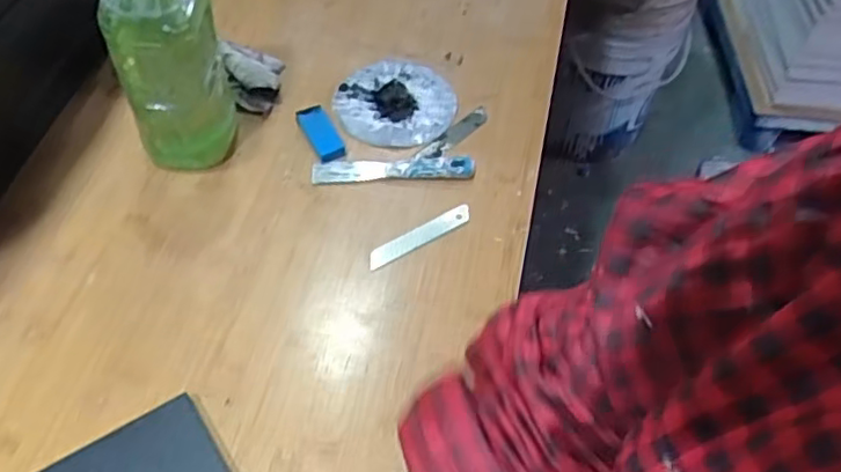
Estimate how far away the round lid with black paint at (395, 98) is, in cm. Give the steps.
Edge pixels: (331, 103), (458, 104)
Real size across the view ≈ 12.1 cm
Apparent size = √((458 − 331)² + (104 − 103)²) = 127 px
Focal length ≈ 730 px
Depth = focal length × real size ÷ apparent size = 730 × 12.1 ÷ 127 = 69.6 cm
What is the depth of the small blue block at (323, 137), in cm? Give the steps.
Edge pixels: (306, 108), (336, 159)
Real size across the view ≈ 5.4 cm
Apparent size = √((336 − 306)² + (159 − 108)²) = 59 px
Depth = focal length × real size ÷ apparent size = 730 × 5.4 ÷ 59 = 66.8 cm
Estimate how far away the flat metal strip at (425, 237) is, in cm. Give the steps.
Edge pixels: (369, 263), (469, 210)
Real size across the view ≈ 9.4 cm
Apparent size = √((469 − 369)² + (263 − 210)²) = 113 px
Depth = focal length × real size ÷ apparent size = 730 × 9.4 ÷ 113 = 60.7 cm
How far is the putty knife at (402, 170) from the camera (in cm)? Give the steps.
Edge pixels: (311, 173), (475, 166)
Real size across the view ≈ 14.5 cm
Apparent size = √((475 − 311)² + (173 − 166)²) = 164 px
Depth = focal length × real size ÷ apparent size = 730 × 14.5 ÷ 164 = 64.5 cm
